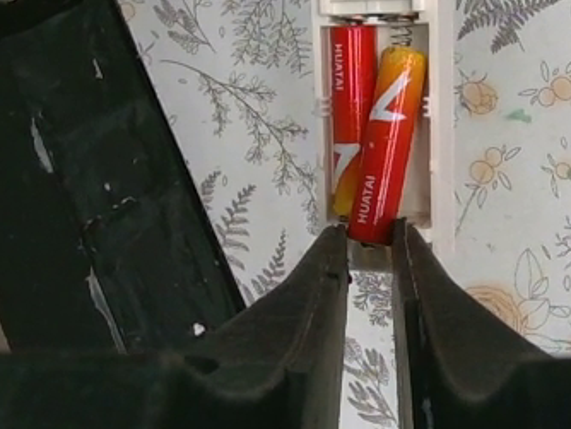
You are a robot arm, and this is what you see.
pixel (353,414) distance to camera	35.0 centimeters
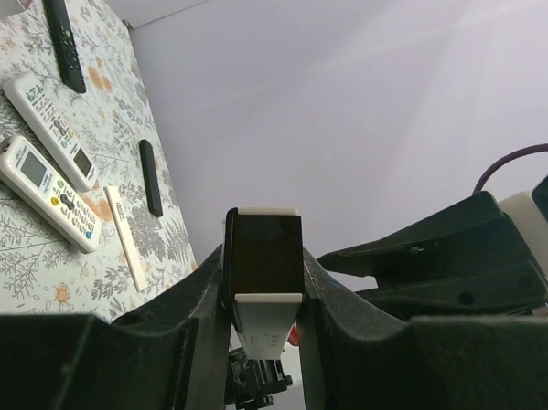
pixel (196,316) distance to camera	7.6 centimeters
